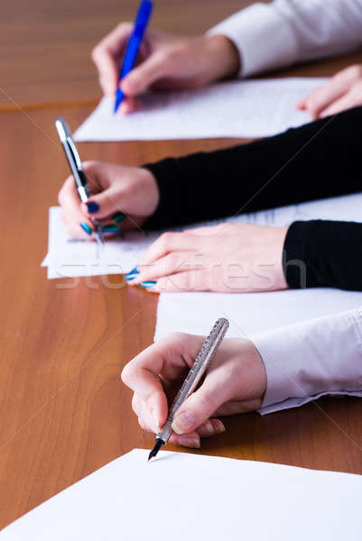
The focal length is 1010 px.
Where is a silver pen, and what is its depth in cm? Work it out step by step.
Location: (191, 379)
Edges: (150, 458), (224, 317)
Size in the image = sqrt((224 - 150)^2 + (458 - 317)^2) = 159 px
Actual size ≈ 11.5 cm
Distance from the camera = focal length * actual size / size in the image = 1010 * 11.5 / 159 = 73.1 cm
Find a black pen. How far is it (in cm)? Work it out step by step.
Location: (77, 170)
Edges: (60, 117), (102, 246)
Size in the image = sqrt((102 - 60)^2 + (246 - 117)^2) = 136 px
Actual size ≈ 12.7 cm
Distance from the camera = focal length * actual size / size in the image = 1010 * 12.7 / 136 = 94.3 cm
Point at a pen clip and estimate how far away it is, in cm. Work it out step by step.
Location: (74, 152)
Edges: (68, 135), (81, 170)
Size in the image = sqrt((81 - 68)^2 + (170 - 135)^2) = 37 px
Actual size ≈ 3.5 cm
Distance from the camera = focal length * actual size / size in the image = 1010 * 3.5 / 37 = 95.5 cm
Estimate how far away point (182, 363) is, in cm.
75.2
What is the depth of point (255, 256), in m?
0.88
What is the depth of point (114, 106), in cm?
120.4
